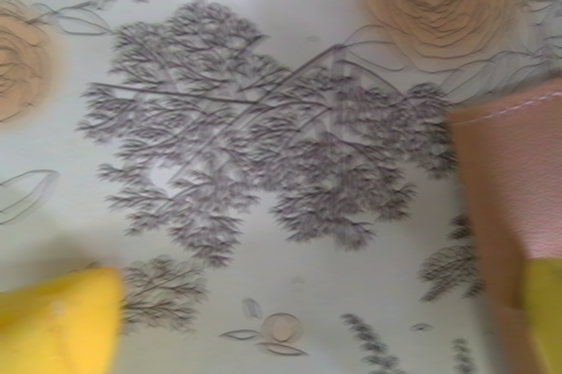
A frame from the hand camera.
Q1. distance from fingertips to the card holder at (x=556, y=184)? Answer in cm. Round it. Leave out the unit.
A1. 6

